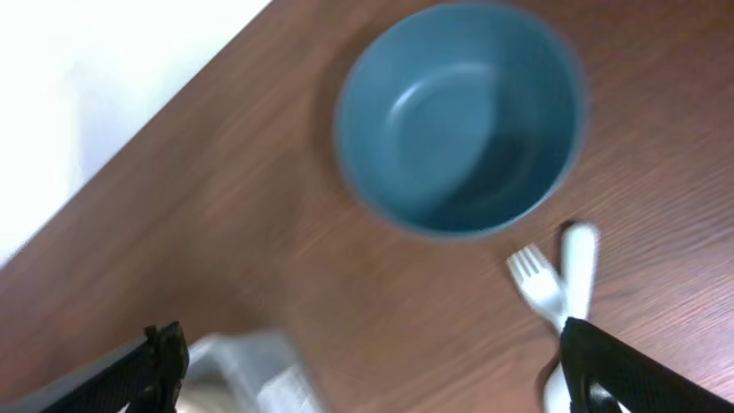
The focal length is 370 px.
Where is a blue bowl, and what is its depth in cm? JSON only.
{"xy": [460, 118], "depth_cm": 32.3}
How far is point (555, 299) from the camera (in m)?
0.28
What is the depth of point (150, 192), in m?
0.43
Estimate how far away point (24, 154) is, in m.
0.41
